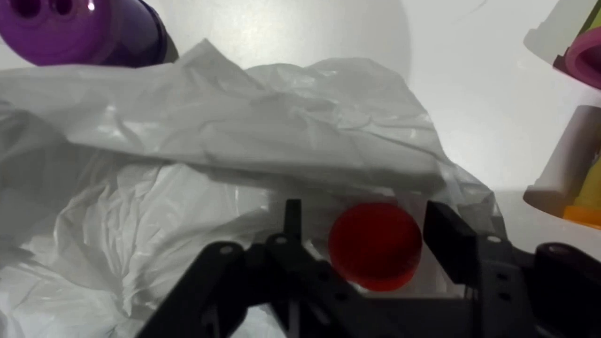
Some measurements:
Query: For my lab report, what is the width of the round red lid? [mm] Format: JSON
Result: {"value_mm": 45}
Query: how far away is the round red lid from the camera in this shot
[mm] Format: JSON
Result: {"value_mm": 158}
